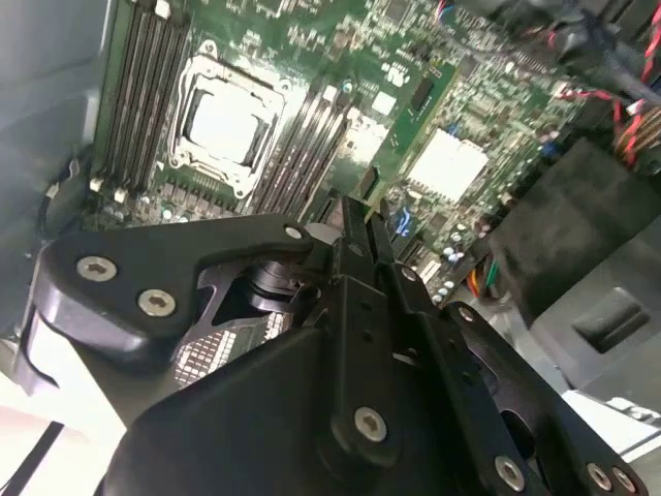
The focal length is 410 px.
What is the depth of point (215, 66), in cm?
27.8
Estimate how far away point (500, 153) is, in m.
0.300
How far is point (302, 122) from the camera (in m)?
0.298
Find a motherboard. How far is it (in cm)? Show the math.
Position in the image: (244, 107)
Edges: (106, 82), (530, 171)
Size in the image = √((530 − 106)² + (171 − 82)²) = 433 px
Actual size ≈ 31.8 cm
Depth = focal length × actual size ÷ size in the image = 410 × 31.8 ÷ 433 = 30.1 cm
